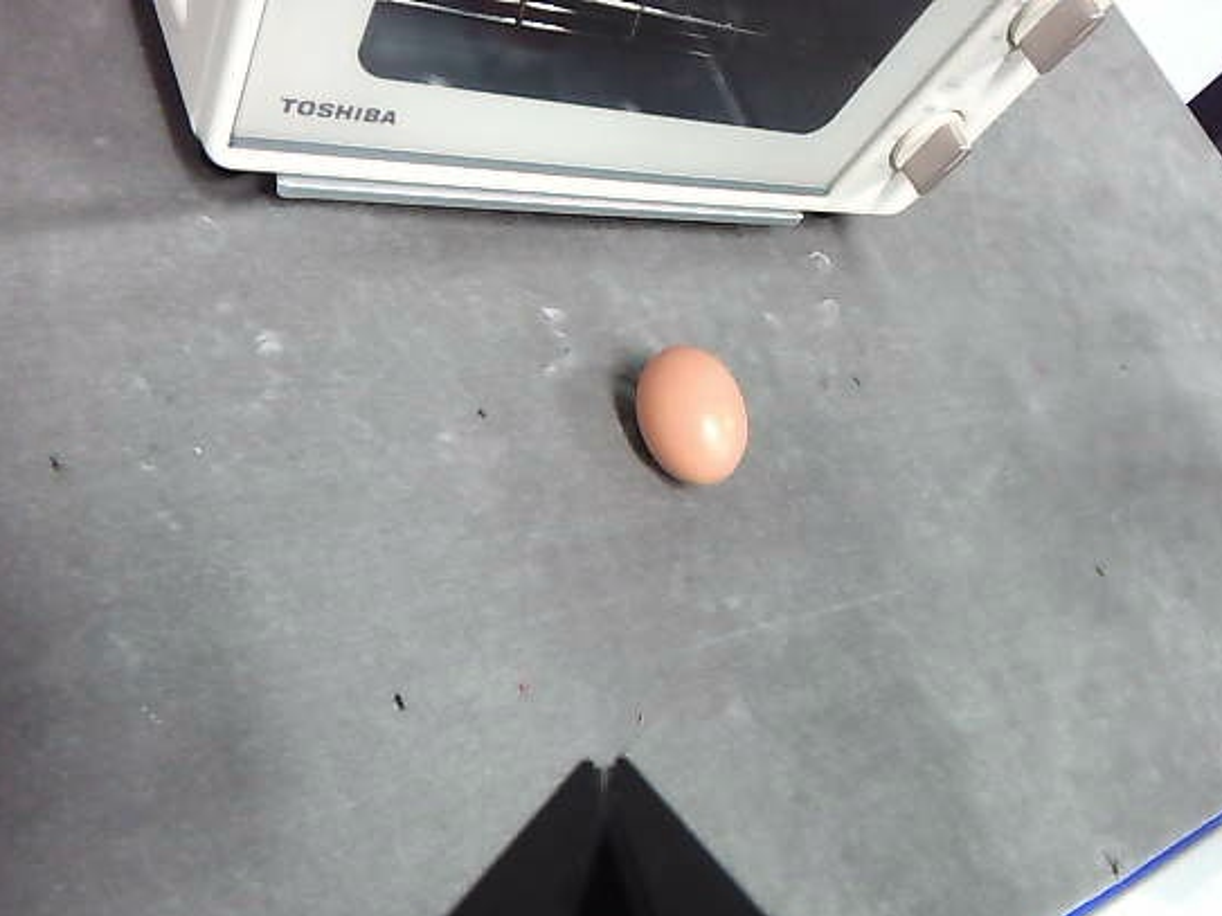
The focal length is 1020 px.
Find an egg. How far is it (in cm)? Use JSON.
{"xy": [694, 417], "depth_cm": 40.1}
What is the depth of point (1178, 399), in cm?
67.4
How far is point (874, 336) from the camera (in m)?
0.54
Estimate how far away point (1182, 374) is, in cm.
69.5
